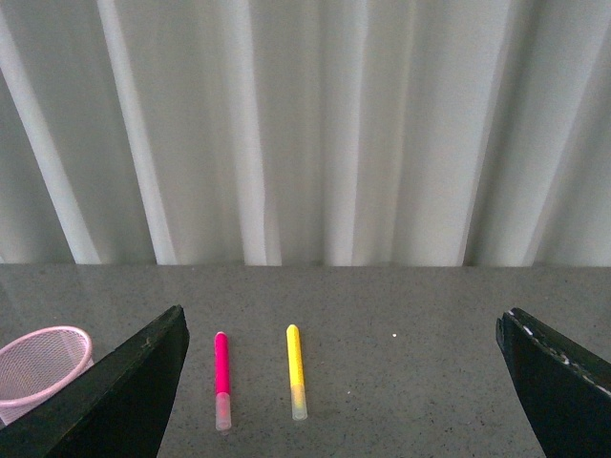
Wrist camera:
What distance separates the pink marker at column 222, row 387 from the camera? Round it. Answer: approx. 0.43 meters
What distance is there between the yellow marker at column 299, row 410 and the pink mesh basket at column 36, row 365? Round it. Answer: approx. 0.27 meters
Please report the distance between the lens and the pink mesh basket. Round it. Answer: approx. 0.38 meters
